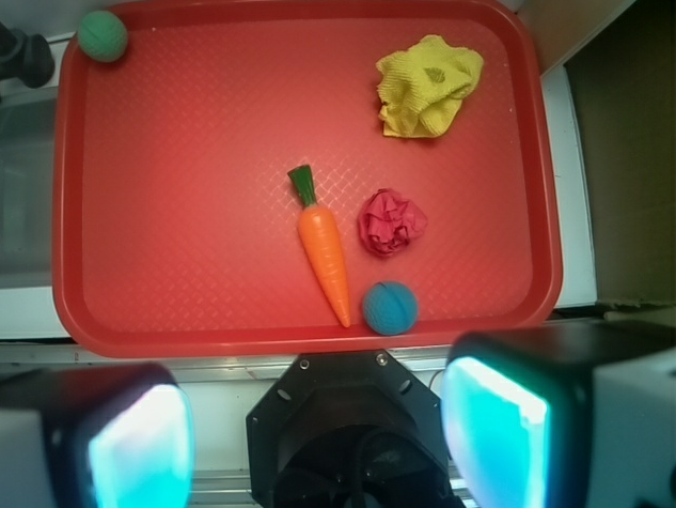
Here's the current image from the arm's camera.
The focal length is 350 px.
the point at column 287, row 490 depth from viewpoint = 18.6 cm
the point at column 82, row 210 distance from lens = 27.0 cm
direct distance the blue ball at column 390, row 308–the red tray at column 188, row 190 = 18.4 cm
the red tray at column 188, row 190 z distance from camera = 27.8 cm
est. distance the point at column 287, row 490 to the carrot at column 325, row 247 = 15.7 cm
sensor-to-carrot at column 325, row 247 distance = 26.3 cm
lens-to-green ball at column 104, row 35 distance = 25.7 cm
